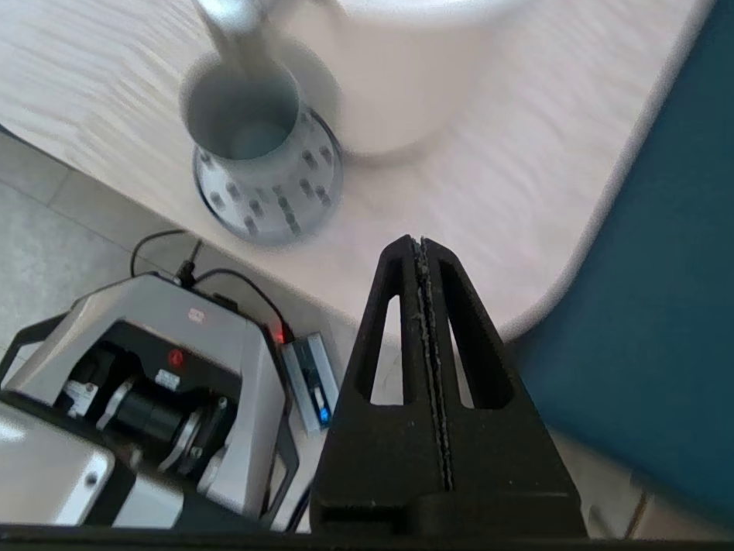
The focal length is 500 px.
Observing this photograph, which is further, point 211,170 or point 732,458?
point 732,458

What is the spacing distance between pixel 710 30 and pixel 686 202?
0.978 feet

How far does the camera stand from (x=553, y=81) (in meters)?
0.490

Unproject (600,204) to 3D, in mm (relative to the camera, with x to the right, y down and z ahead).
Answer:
(228, -69, 486)

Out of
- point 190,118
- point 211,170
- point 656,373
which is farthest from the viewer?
point 656,373

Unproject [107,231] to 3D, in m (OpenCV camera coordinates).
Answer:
(-0.657, -0.112, 1.247)

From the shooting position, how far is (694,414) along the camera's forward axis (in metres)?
0.790

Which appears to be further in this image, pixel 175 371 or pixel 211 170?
pixel 175 371

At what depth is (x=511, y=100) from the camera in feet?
1.590

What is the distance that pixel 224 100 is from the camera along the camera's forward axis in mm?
323

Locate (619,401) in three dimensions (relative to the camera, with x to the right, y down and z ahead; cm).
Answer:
(39.8, 20.0, 78.4)

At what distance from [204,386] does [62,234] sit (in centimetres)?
61.9

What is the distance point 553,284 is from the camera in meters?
0.474

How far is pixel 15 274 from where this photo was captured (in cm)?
123.3

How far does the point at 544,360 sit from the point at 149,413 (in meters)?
0.764

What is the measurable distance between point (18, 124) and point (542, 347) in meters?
0.734

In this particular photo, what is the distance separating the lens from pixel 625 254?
2.612 ft

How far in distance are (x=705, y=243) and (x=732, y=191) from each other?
10.0cm

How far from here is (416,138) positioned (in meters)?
0.470

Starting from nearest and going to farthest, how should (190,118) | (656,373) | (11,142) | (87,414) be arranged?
(190,118) < (656,373) < (87,414) < (11,142)

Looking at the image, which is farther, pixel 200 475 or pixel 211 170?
pixel 200 475

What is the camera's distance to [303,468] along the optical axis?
113.0 centimetres

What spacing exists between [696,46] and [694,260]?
36.0 centimetres
